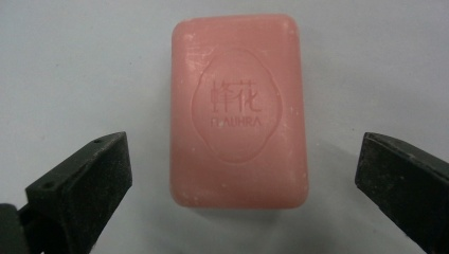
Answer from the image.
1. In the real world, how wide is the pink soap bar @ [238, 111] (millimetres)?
49 millimeters.
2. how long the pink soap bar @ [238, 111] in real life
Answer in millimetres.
72 millimeters.
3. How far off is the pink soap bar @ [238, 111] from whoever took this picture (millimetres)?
83 millimeters.
